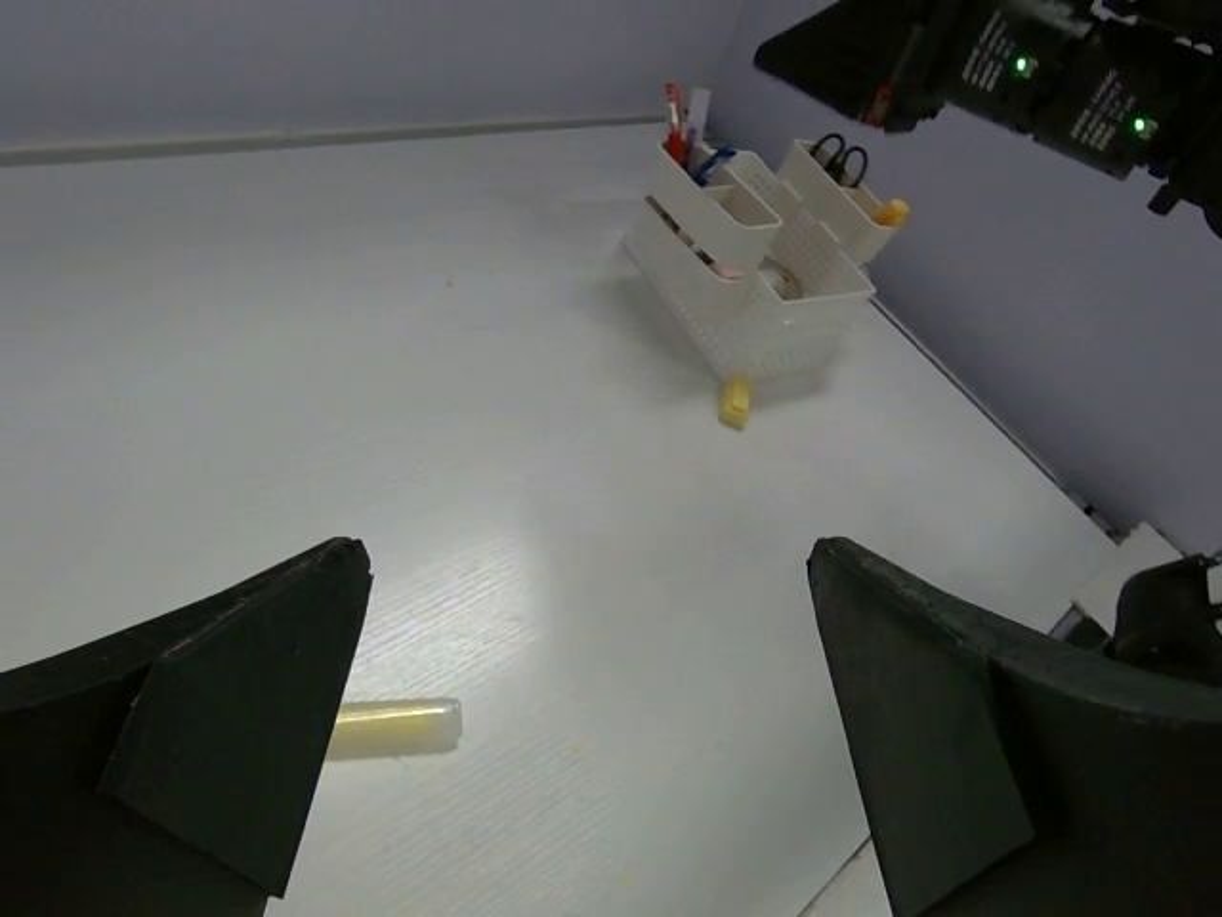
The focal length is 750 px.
Measured across, the white organiser at (749,218) comes to 16.2 cm.
The distance from the white organiser at (749,218) to the yellow marker at (736,392) is 14.0 cm.
Along the camera's viewing axis, the white organiser at (749,218) is 58.5 cm out.
